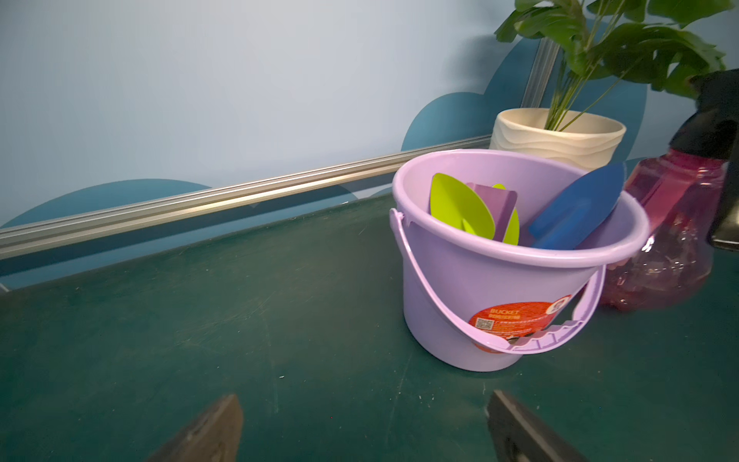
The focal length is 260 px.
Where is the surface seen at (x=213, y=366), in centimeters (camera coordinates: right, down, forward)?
(-16.9, 12.1, 28.8)

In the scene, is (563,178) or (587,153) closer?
(563,178)

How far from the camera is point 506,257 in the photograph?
164 millimetres

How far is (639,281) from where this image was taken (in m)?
0.305

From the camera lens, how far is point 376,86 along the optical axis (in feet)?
1.646

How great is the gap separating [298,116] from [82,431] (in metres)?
0.472

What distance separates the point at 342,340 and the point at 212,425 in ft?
0.802

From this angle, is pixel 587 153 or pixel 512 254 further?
pixel 587 153

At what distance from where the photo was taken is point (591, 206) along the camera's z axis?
238 millimetres

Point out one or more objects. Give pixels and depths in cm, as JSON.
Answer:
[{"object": "bucket", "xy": [460, 280], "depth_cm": 19.5}, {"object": "purple trowel", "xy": [495, 204], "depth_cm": 30.9}, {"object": "blue trowel", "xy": [579, 204], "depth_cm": 24.8}]

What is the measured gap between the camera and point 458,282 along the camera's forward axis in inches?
7.78

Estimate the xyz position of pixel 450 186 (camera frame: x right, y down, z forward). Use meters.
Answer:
(0.099, -0.068, 0.296)

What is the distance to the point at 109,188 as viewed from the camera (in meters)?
0.401

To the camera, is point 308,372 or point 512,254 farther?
point 308,372

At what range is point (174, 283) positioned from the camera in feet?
1.253

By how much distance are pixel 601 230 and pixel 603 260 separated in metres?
0.093

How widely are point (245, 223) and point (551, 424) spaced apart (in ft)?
1.699

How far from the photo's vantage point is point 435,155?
28.2cm
